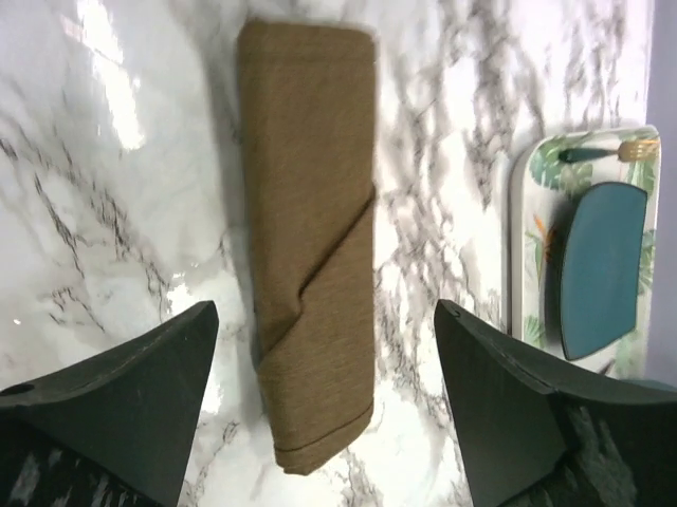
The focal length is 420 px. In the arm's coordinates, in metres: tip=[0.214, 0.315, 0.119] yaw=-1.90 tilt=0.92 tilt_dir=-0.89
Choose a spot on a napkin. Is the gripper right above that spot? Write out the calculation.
Napkin: pixel (312, 211)
Going straight down, the gripper lands at: (225, 271)
Error right in the image ≈ 0.040 m
Error up in the image ≈ 0.033 m
Image right, in the arm's axes = (cos(yaw), sin(yaw)) = (cos(-1.90), sin(-1.90)) = (-0.323, -0.946)
Image up, in the arm's axes = (-sin(yaw), cos(yaw)) = (0.946, -0.323)
Move = error right × image right + error up × image up = 0.040 × (-0.323, -0.946) + 0.033 × (0.946, -0.323) = (0.018, -0.048) m
Target = tip + move = (0.214, 0.315) + (0.018, -0.048) = (0.232, 0.267) m
Distance to move = √(0.018² + (-0.048)²) = 0.051 m
Lined up (within 0.02 m)? 0.051 ≥ 0.02, so no
